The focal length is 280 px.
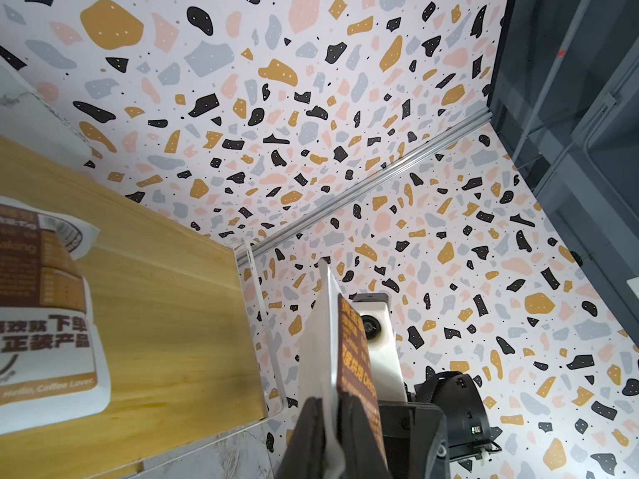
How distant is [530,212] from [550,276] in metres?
0.162

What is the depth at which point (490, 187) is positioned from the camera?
0.767 m

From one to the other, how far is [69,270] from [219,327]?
0.149 m

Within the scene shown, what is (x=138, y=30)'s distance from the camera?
403mm

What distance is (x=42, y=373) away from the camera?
0.135 m

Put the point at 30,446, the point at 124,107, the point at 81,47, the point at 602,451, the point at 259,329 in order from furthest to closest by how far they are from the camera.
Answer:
the point at 259,329 → the point at 602,451 → the point at 124,107 → the point at 81,47 → the point at 30,446

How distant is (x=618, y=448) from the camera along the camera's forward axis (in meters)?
0.540

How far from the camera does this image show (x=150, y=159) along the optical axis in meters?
0.571

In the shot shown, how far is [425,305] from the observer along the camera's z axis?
759 mm

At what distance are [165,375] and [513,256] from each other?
806mm

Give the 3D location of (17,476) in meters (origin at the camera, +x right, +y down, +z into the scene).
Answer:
(-0.137, 0.101, 0.129)

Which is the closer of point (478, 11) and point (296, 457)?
point (296, 457)

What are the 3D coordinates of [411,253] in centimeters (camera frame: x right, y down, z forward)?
(27.0, 4.1, 80.4)

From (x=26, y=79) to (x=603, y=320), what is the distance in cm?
113.7

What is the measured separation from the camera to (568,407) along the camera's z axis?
58.8cm

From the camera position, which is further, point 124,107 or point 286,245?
point 286,245

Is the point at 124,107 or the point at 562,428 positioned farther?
the point at 562,428

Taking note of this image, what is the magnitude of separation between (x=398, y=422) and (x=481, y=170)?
793 mm

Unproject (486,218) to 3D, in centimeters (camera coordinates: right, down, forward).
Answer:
(46.4, -5.4, 75.4)

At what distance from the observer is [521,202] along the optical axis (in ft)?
2.409

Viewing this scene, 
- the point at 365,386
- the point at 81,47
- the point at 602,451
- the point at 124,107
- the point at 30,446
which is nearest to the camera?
the point at 365,386

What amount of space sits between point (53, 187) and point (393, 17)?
55.0 centimetres

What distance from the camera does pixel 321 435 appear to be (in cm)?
7.4
